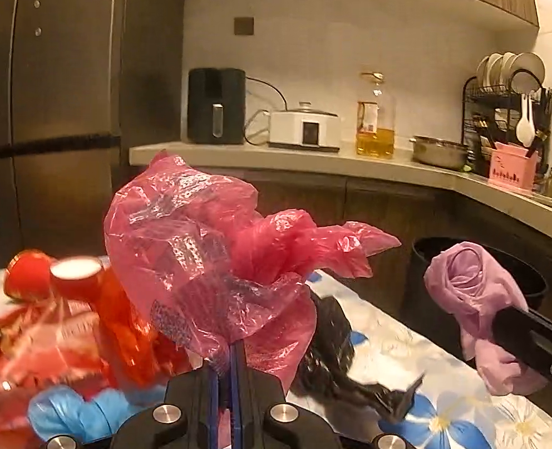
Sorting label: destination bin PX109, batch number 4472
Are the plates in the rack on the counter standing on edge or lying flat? The plates are standing on edge in the rack.
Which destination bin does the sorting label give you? The label gives destination bin PX109.
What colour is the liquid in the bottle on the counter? Golden yellow
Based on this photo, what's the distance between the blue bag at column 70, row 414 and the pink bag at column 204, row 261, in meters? Somewhere around 0.135 meters.
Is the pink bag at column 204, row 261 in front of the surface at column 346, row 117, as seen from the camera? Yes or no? Yes.
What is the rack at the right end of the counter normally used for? Holding and drying dishes
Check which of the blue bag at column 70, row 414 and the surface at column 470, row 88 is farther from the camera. Looks like the surface at column 470, row 88.
